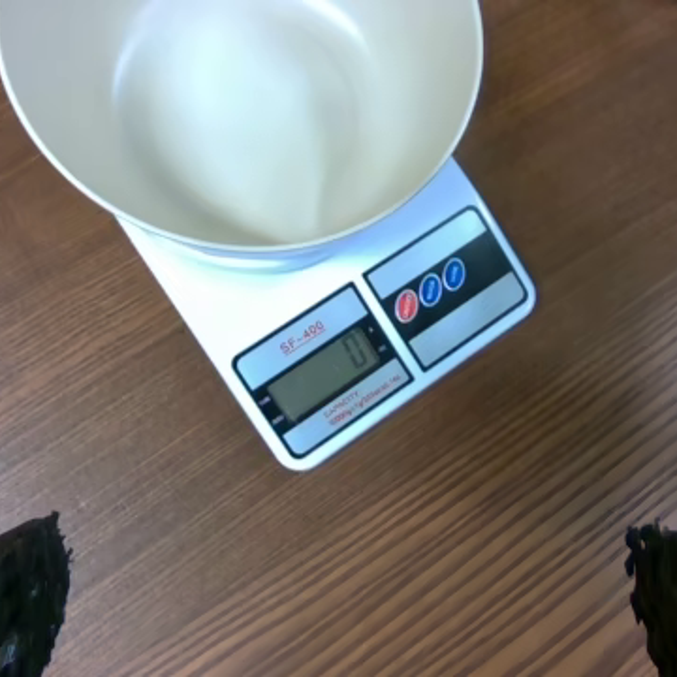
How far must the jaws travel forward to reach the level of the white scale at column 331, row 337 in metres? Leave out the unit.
0.183
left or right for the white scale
left
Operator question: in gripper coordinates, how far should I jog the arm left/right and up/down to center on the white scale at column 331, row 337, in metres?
left 0.014 / down 0.051
